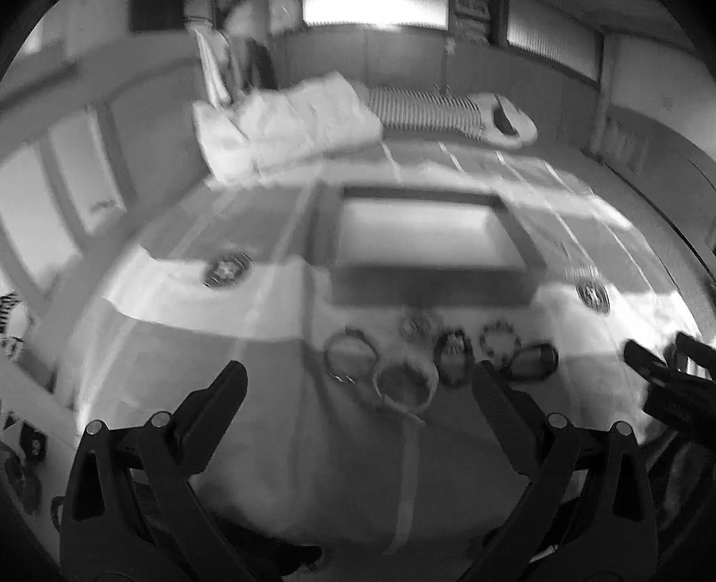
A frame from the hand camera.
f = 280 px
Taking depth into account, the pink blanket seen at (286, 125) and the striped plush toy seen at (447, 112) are 727 millimetres apart.
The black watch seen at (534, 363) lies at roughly 277 millimetres from the camera.
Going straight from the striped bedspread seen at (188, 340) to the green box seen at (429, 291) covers 311 millimetres.
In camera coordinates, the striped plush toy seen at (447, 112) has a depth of 964 millimetres.
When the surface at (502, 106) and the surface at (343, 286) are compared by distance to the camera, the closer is the surface at (343, 286).
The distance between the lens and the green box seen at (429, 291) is 320 millimetres.
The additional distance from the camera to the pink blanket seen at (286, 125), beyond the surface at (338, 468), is 430 millimetres.
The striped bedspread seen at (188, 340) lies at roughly 302 millimetres from the camera.
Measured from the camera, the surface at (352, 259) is 405 millimetres away.
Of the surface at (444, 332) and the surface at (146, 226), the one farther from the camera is the surface at (146, 226).
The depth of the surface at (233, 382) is 93 millimetres.
